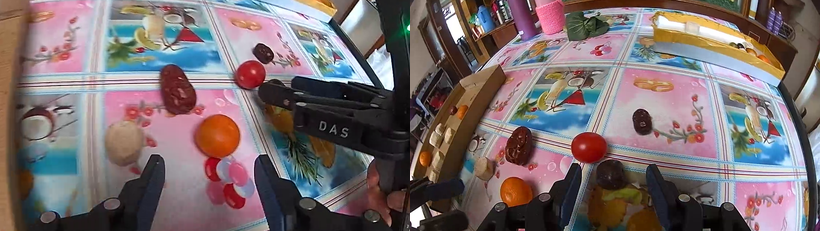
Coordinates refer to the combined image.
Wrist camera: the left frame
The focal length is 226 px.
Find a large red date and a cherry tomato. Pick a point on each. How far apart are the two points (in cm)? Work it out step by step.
Large red date: at (177, 88), depth ≈ 17.7 cm
Cherry tomato: at (250, 74), depth ≈ 21.6 cm
Difference across the image ≈ 6.7 cm
Depth difference = 21.6 - 17.7 = 3.9 cm
Distance = sqrt(difference across the image^2 + depth difference^2) = sqrt(6.7^2 + 3.9^2) = 7.8 cm
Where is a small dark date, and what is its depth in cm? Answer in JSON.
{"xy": [264, 53], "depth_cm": 26.4}
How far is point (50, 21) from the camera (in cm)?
20.1
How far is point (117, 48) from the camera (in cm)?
20.9
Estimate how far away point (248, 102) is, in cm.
22.3
